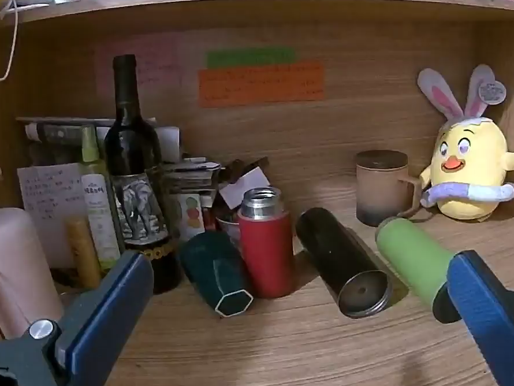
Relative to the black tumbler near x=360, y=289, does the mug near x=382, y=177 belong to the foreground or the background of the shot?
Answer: the background
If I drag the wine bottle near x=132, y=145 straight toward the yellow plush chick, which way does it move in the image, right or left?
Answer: right
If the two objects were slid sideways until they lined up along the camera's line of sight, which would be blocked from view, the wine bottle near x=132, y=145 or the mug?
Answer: the mug
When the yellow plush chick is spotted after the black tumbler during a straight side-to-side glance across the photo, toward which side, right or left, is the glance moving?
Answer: right
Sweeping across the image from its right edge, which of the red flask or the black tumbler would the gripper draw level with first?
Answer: the black tumbler
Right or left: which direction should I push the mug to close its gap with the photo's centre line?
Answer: left
